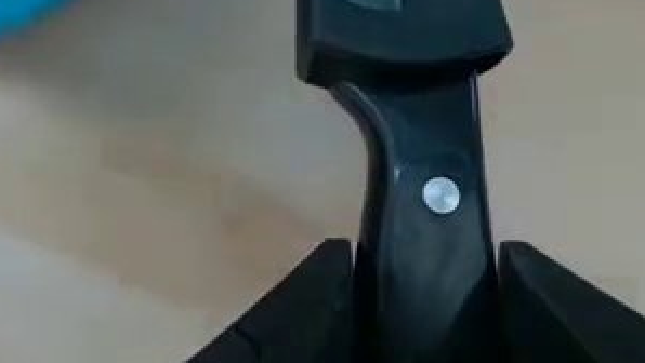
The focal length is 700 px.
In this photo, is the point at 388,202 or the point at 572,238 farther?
the point at 572,238

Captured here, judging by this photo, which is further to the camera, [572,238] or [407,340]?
[572,238]

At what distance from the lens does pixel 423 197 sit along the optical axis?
0.097 meters

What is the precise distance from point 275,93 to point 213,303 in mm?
109

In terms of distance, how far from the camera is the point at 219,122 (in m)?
0.357

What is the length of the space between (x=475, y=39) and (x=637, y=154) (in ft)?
0.907

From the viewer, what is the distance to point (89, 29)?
1.240 feet

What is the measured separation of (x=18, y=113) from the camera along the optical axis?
1.187ft

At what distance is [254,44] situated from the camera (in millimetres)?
371

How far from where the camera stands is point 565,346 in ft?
0.248

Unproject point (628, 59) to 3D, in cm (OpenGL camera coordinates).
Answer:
(16.2, 6.5, -36.2)

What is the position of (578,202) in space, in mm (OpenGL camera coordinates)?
(125, -10, -337)

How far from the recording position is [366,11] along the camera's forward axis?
101 mm

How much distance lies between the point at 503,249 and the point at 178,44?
0.301 meters

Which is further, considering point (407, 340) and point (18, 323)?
point (18, 323)

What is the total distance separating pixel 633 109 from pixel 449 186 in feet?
0.964

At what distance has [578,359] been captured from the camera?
7.2 centimetres

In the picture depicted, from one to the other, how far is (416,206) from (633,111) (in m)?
0.297

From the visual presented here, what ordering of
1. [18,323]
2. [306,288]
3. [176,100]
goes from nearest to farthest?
[306,288]
[18,323]
[176,100]

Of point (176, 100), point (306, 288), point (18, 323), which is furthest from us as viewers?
point (176, 100)

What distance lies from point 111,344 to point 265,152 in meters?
0.112

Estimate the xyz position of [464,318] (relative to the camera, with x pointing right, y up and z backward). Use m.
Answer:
(0.018, -0.018, -0.091)

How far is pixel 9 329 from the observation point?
0.326 m
